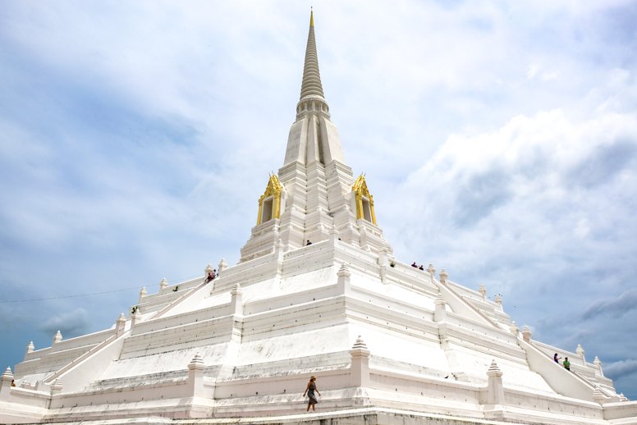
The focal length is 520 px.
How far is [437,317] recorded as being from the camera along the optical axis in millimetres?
25746

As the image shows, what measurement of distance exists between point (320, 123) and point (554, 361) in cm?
2881

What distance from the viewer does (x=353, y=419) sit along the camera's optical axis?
39.5 feet

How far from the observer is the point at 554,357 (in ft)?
101

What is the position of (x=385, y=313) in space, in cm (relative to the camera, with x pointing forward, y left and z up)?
(2315, -299, -454)

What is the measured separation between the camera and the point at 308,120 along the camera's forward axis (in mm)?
48325

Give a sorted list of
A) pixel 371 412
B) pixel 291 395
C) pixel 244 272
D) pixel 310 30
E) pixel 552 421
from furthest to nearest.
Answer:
pixel 310 30 → pixel 244 272 → pixel 552 421 → pixel 291 395 → pixel 371 412

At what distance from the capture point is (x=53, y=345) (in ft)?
114

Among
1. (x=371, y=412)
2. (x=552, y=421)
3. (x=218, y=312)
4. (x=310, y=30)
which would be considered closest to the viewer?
(x=371, y=412)

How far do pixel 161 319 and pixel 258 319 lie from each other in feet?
22.2

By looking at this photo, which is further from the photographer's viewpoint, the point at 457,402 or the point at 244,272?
the point at 244,272

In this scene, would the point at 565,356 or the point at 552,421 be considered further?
the point at 565,356

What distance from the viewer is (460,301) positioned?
1265 inches

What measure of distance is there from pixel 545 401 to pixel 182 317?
57.8 ft

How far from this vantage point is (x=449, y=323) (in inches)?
1003

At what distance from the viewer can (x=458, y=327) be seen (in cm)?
2543

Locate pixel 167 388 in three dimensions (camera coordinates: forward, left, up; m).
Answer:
(20.29, 5.93, -6.90)

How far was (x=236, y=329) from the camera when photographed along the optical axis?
24.2 meters

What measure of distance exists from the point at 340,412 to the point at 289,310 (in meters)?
10.9

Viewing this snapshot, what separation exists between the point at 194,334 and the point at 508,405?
573 inches

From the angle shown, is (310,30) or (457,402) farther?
(310,30)

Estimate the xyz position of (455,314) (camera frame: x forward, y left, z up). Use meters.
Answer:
(26.78, -7.08, -5.30)

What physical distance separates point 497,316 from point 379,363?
71.1 feet
